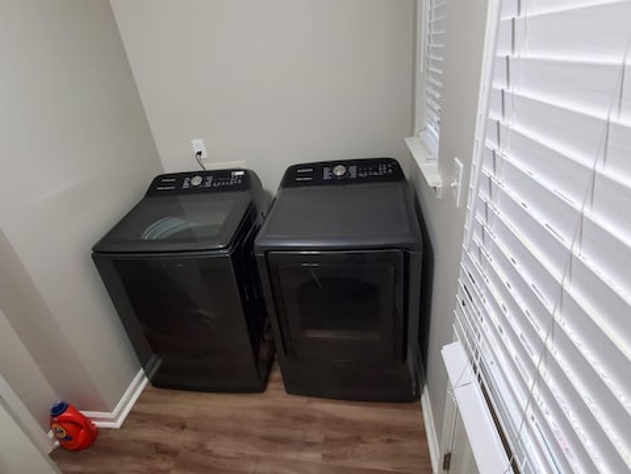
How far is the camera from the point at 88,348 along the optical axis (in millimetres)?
1550

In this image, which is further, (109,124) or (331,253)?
(109,124)

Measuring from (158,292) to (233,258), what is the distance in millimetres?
398

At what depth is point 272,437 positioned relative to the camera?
5.23 ft

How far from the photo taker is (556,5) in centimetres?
44

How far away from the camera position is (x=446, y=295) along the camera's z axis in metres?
1.13

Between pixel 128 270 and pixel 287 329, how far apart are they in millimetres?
733

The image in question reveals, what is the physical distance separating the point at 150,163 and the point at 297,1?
116 cm

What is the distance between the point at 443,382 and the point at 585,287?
0.96m

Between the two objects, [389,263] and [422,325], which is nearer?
[389,263]

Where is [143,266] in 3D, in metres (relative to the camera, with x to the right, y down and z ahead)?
(-0.73, 0.12, 1.45)

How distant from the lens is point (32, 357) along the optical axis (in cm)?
146

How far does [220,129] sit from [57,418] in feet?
5.27

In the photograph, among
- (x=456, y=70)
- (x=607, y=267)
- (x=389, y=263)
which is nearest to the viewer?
(x=607, y=267)

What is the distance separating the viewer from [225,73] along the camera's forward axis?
180 centimetres

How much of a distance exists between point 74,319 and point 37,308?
0.50ft

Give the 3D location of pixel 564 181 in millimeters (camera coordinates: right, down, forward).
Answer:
(325, -73, 455)

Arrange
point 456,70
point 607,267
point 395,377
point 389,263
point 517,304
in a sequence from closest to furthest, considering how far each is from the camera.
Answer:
point 607,267 → point 517,304 → point 456,70 → point 389,263 → point 395,377

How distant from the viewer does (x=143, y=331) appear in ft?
5.44

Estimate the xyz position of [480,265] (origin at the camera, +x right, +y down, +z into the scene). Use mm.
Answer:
(363, 62, 767)

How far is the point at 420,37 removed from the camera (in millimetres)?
1530

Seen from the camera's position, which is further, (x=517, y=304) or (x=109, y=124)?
(x=109, y=124)

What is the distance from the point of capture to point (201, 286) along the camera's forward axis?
1.46m
